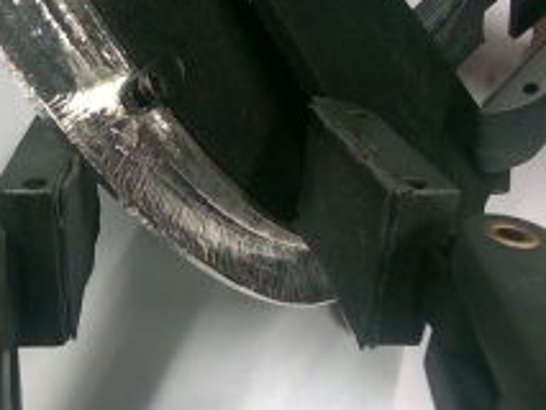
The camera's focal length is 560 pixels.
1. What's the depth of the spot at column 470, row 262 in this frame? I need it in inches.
Depth: 2.8 inches.
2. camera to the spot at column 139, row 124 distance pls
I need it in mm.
About 82 millimetres.
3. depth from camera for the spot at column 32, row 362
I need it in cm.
Somewhere near 11.0 centimetres.
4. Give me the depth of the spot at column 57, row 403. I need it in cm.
Close to 10.9 centimetres.
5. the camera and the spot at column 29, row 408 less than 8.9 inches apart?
yes
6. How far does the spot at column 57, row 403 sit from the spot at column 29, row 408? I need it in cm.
They're about 0.6 centimetres apart.
